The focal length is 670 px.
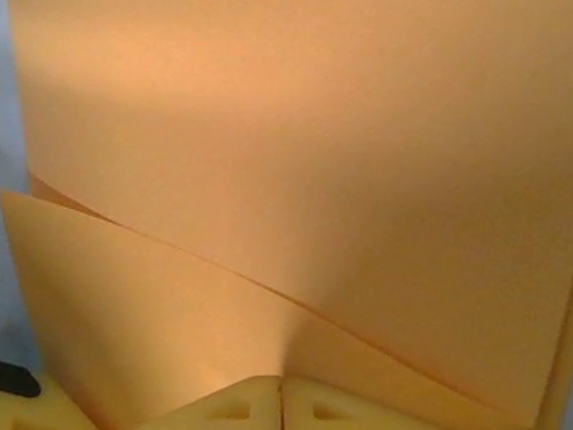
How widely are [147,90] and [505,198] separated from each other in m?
0.05

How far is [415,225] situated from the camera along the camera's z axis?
0.07 m

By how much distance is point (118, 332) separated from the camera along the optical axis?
0.12m

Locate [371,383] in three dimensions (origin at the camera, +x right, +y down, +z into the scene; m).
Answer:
(0.010, 0.020, 0.084)

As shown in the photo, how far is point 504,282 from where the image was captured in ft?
0.22

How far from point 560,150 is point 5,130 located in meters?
0.10

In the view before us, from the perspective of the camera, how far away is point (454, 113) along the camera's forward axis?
0.07 meters

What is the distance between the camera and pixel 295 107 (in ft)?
0.26

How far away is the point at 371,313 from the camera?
80mm

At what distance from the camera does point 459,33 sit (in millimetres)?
62

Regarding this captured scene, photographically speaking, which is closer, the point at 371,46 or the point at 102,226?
the point at 371,46

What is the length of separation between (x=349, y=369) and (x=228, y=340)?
0.071 feet

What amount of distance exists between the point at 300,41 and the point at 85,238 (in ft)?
0.20

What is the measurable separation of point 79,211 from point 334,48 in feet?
0.21

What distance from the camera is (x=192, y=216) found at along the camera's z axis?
0.10m

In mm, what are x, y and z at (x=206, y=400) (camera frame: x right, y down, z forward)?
(-10, 23, 84)

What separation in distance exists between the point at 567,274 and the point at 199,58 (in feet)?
0.17

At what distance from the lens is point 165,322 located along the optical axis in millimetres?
109

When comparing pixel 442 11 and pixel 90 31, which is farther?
pixel 90 31

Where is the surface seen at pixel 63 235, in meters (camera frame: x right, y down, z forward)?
(-0.041, 0.004, 0.122)
